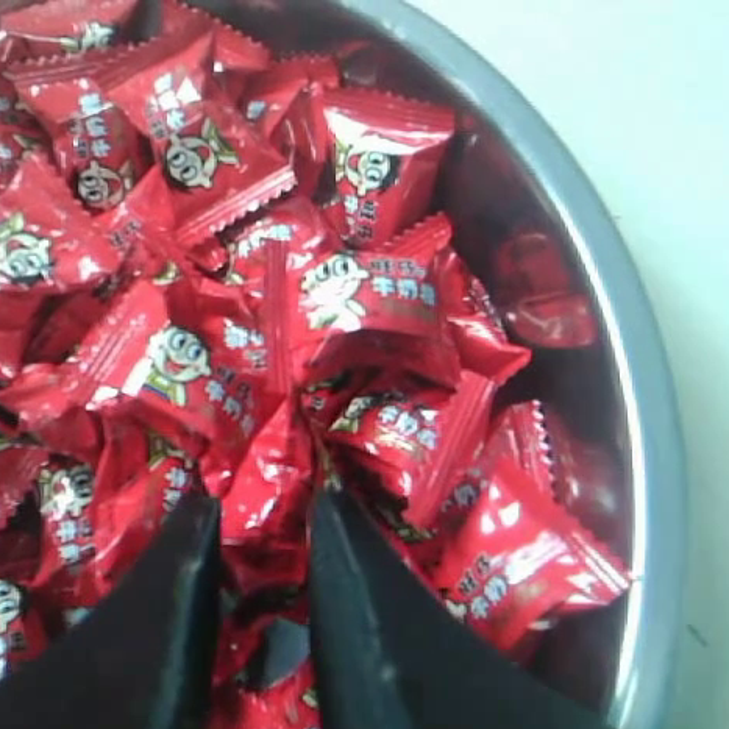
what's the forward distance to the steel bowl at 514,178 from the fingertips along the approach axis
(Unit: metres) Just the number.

0.047

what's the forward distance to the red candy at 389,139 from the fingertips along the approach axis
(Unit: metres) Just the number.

0.063

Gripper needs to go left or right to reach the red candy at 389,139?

right

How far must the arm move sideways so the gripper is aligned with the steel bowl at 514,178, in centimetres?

right by 4.8

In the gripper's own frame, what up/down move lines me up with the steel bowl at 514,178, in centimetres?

up by 4.9

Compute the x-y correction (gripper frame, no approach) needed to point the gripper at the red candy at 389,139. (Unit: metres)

right by 0.026; up by 0.055

